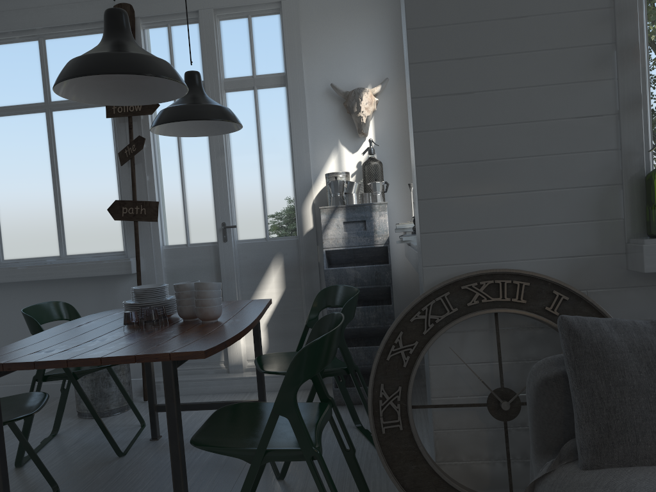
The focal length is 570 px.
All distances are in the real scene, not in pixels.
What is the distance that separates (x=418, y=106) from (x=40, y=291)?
4.16m

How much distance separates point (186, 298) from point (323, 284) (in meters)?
2.04

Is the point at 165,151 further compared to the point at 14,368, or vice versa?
the point at 165,151

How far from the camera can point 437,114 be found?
248cm

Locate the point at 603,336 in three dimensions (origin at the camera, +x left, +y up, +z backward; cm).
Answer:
(-94, -27, -193)

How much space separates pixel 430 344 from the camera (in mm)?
2430

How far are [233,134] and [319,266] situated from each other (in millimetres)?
1390

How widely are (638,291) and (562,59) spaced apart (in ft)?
3.43

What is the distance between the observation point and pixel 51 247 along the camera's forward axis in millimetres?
5212

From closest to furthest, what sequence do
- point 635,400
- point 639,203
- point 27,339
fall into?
point 635,400, point 639,203, point 27,339

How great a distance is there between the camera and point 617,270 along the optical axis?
2.45 metres

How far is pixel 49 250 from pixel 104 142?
1.12 m

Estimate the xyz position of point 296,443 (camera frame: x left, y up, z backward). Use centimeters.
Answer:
(12, -71, -214)

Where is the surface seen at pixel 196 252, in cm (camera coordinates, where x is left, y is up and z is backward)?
(118, 3, -507)

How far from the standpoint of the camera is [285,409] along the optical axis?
2.02 m

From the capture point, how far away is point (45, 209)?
17.0 feet

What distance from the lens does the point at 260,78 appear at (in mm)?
4926

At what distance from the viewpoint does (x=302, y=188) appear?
4890 millimetres

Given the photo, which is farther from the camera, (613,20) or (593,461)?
(613,20)

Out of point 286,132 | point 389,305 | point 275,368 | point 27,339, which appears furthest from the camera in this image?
point 286,132

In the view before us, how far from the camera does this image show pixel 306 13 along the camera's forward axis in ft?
15.8

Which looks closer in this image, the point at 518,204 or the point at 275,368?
the point at 518,204

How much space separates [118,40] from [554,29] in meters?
2.02
